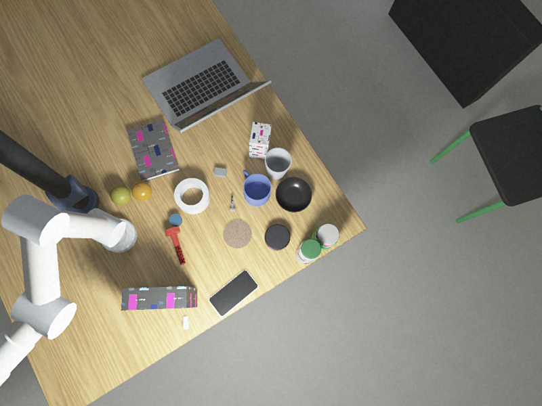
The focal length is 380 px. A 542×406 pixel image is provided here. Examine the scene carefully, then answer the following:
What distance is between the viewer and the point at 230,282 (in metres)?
1.227

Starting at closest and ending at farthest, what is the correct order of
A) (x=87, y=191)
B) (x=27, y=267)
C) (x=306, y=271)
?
1. (x=27, y=267)
2. (x=87, y=191)
3. (x=306, y=271)

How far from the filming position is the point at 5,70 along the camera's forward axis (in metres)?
1.384

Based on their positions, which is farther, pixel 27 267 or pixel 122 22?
pixel 122 22

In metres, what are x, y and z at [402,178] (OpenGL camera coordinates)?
(0.776, 0.142, -2.266)

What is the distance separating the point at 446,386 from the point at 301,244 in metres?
1.433

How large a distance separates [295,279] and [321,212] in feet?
2.840

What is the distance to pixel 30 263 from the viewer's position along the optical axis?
2.564 ft

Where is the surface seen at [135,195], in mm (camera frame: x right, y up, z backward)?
(-437, 23, -1239)

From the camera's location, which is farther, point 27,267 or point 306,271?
point 306,271

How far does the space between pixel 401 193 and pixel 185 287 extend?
1604 mm

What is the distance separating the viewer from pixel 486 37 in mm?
2001

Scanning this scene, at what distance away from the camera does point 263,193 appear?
131.2 cm

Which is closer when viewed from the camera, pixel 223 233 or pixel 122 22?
pixel 223 233

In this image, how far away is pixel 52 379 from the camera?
44.76 inches

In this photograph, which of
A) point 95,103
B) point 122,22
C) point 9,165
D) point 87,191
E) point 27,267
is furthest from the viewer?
point 122,22

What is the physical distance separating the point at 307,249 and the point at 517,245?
1694 millimetres

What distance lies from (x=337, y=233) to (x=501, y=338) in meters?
1.506

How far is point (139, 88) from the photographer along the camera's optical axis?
54.82 inches

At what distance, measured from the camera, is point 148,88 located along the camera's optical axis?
138.1cm

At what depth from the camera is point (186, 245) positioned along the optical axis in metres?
1.258

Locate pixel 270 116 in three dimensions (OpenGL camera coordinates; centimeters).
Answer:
(-0.1, 31.6, -139.2)

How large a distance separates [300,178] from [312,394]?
1240mm
